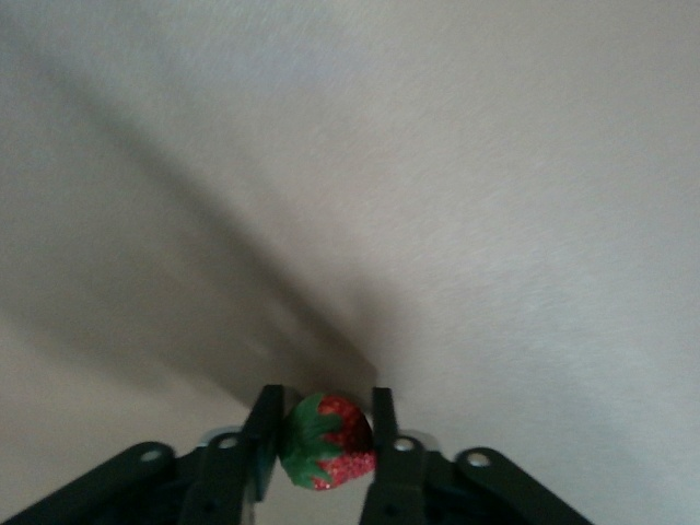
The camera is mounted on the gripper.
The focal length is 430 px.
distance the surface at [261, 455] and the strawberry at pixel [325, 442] 2.0 cm.
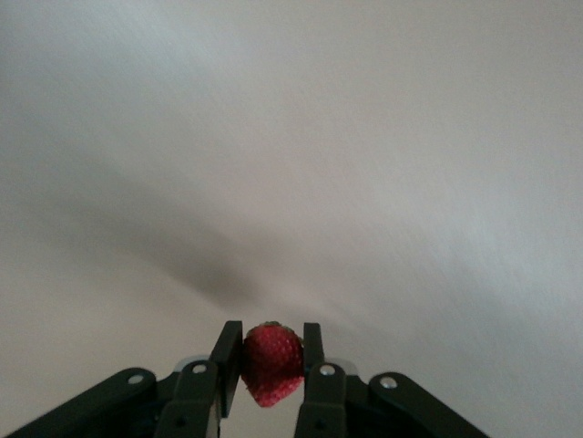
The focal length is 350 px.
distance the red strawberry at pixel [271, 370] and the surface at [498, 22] 21.4 cm.
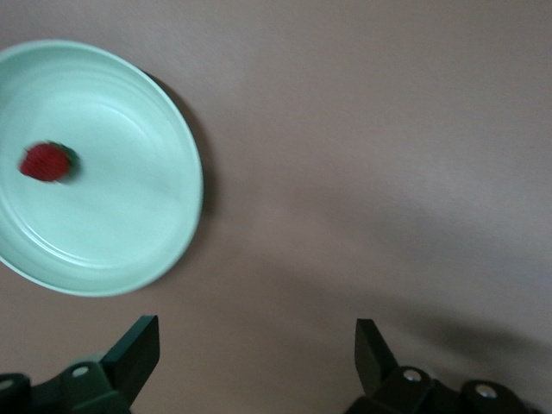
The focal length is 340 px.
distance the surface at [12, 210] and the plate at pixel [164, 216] 13.1 cm.
